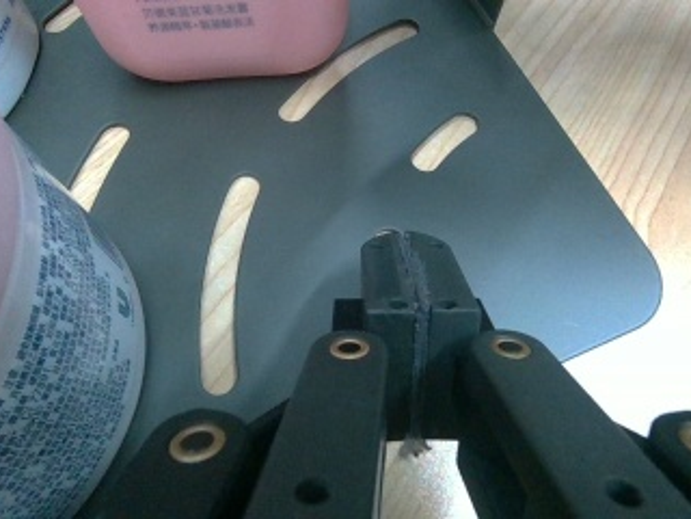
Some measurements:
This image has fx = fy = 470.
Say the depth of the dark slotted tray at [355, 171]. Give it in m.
0.127 meters
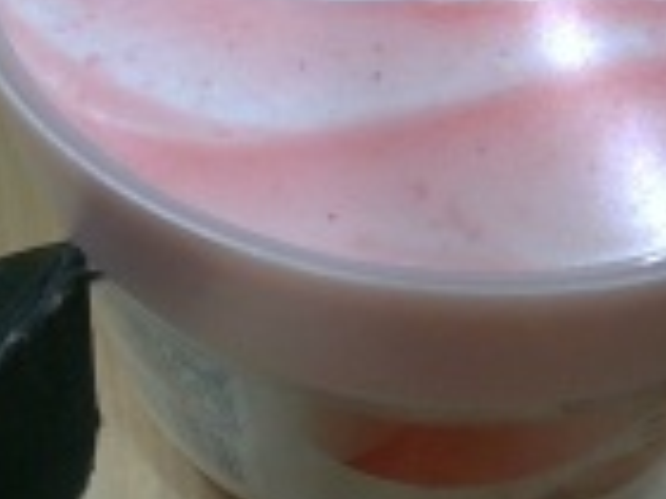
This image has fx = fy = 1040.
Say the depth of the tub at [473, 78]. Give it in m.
0.073 meters
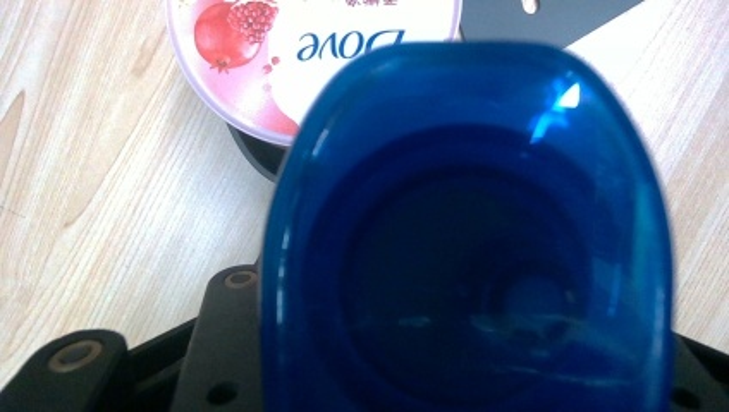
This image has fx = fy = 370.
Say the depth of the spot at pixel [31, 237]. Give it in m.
0.203 meters
